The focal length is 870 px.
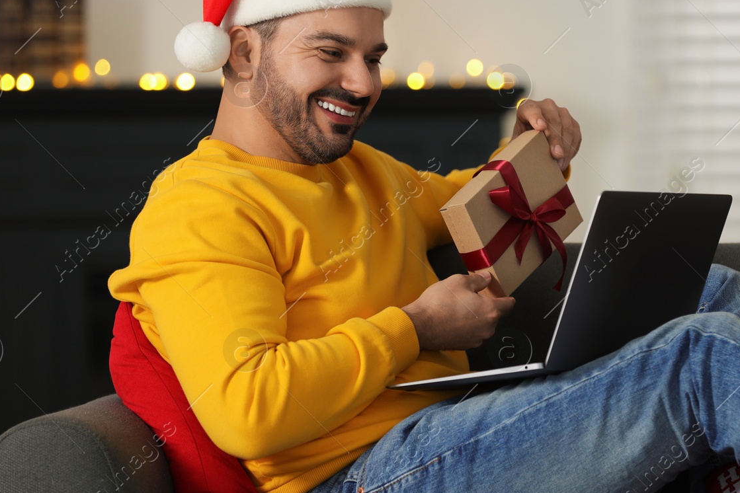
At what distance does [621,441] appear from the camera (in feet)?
3.07

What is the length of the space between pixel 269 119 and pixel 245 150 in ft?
0.19

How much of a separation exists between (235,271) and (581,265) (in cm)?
39

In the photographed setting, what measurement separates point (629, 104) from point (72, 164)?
148cm

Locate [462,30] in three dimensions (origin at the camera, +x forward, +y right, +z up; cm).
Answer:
(232, 25, 58)

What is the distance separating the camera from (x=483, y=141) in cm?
223

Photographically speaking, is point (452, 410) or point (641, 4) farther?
point (641, 4)

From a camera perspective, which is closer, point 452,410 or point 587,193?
point 452,410

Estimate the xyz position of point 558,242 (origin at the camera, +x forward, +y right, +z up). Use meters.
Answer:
(1.29, 0.28, 0.01)

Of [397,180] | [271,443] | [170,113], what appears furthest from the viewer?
[170,113]

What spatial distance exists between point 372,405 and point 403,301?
178 mm

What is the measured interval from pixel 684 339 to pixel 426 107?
1376 mm

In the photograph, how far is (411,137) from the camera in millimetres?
2224

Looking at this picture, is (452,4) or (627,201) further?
(452,4)

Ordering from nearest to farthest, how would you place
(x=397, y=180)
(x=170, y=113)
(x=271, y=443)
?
(x=271, y=443) → (x=397, y=180) → (x=170, y=113)

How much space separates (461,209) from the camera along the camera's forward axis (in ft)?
3.77

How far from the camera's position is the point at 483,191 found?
119cm

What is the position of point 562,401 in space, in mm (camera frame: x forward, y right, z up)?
(962, 213, -171)

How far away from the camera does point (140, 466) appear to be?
97 centimetres

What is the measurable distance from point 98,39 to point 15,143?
0.35 m

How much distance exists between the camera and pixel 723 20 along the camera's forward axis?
2240 millimetres

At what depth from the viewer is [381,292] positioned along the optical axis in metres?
1.20

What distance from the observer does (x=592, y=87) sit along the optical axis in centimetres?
234
